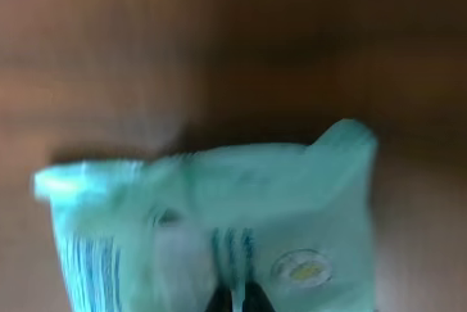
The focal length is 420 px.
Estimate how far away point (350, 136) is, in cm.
10.0
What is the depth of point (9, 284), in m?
0.13
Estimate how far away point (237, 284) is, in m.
0.10
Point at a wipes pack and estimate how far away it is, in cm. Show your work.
Location: (180, 224)
Endpoints: (60, 261), (371, 261)
Span in pixels = 371 - 60 = 311 px
Physical span ≈ 8.3 cm
Depth = focal length × physical span / span in pixels = 420 × 8.3 / 311 = 11.2 cm
